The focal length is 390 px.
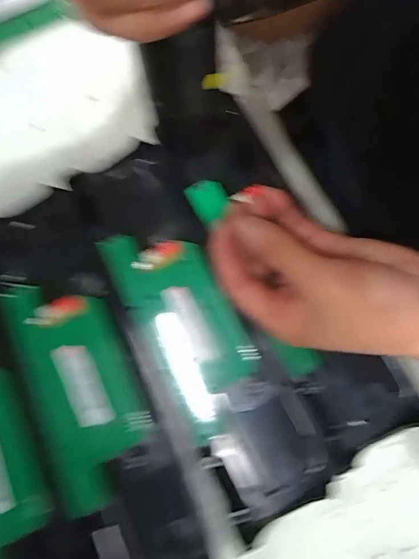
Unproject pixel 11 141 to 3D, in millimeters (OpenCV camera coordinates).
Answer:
(-147, -105, 286)

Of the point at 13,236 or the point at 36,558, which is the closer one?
the point at 36,558

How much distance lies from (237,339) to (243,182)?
0.11 meters

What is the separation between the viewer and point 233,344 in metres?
0.25

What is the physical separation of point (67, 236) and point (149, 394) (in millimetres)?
121

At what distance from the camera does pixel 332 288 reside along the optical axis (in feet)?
0.61

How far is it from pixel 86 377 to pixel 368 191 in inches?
9.73

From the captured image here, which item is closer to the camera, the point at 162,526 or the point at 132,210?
the point at 162,526

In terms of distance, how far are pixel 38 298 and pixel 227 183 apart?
0.495 ft

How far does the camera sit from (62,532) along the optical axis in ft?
0.82

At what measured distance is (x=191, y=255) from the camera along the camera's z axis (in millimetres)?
259

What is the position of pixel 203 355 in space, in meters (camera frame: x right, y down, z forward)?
(-0.003, 0.044, 0.253)

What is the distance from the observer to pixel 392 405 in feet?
0.80

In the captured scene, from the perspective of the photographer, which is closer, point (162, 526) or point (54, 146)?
point (162, 526)

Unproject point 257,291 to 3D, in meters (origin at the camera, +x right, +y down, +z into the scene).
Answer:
(0.027, 0.004, 0.215)

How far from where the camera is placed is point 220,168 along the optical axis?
0.920 feet

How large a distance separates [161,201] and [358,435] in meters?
0.20

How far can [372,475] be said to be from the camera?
25.0cm

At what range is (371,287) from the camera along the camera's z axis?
0.18m

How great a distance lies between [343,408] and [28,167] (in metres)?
0.27

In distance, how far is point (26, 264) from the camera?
275 mm
